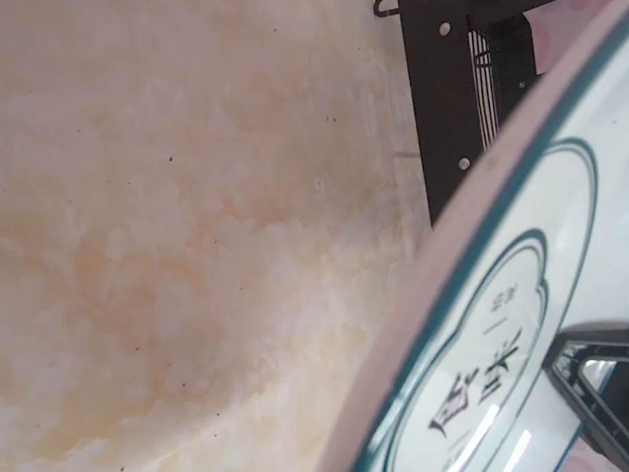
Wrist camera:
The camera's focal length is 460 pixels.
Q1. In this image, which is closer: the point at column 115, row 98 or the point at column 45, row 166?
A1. the point at column 45, row 166

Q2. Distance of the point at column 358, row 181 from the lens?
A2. 14.1 inches

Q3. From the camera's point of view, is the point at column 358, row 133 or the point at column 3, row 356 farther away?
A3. the point at column 358, row 133

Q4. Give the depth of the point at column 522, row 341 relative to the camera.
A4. 5.8 inches

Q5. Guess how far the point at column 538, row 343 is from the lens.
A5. 6.3 inches

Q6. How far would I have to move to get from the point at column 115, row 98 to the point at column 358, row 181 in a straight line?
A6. 7.6 inches

